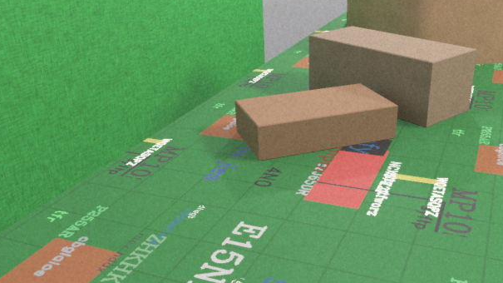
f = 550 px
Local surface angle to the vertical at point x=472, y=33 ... 0 deg
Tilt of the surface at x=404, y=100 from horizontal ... 90 deg
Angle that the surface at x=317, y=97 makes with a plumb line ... 90 deg
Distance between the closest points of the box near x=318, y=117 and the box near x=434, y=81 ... 0.014 metres
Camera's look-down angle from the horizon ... 23 deg
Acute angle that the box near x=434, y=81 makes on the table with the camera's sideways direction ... 53 deg
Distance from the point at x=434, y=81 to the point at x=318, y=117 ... 0.111 metres
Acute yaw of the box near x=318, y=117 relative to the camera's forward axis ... 75 deg
